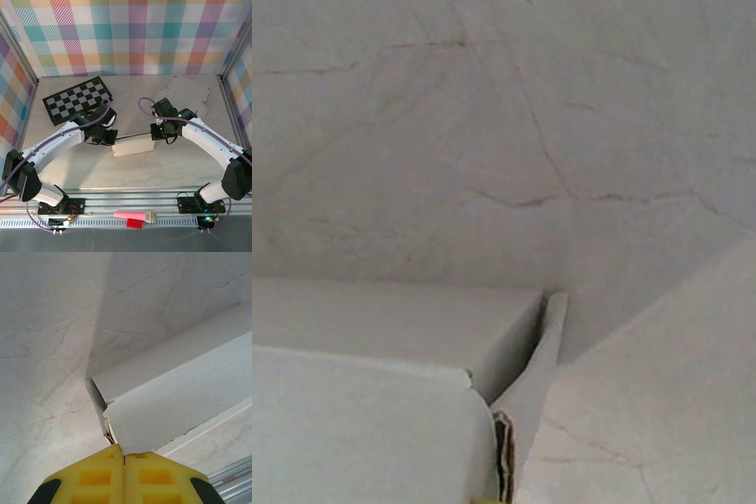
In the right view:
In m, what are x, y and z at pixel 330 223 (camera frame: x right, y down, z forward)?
(-0.057, -0.009, 0.230)

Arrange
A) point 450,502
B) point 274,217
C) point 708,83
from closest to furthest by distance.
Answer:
point 450,502, point 708,83, point 274,217

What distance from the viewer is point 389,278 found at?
22.9 cm

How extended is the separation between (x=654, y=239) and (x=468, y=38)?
0.275 ft

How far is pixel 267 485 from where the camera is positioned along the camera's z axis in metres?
0.081

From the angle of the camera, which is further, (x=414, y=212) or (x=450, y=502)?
(x=414, y=212)

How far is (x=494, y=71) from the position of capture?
219 mm

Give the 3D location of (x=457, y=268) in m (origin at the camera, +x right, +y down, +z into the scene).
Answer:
(-0.015, 0.005, 0.225)

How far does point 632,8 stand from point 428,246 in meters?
0.094

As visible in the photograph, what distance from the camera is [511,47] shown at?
21.8 centimetres

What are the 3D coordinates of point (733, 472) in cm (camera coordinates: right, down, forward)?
(7.0, 6.8, 22.0)

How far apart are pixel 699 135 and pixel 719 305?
2.01 inches

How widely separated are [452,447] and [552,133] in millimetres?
150

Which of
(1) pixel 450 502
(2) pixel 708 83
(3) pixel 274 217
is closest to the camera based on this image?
(1) pixel 450 502

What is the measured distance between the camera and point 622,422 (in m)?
0.223

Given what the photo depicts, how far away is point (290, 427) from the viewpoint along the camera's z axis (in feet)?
0.281

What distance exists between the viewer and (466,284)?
0.740 feet

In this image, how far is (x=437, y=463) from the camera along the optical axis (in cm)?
8.1

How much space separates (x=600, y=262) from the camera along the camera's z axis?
220mm

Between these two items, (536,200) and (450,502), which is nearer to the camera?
(450,502)

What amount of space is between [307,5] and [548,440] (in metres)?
0.160

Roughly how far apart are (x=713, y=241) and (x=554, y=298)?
5.0 cm

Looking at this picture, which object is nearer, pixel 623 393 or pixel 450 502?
pixel 450 502
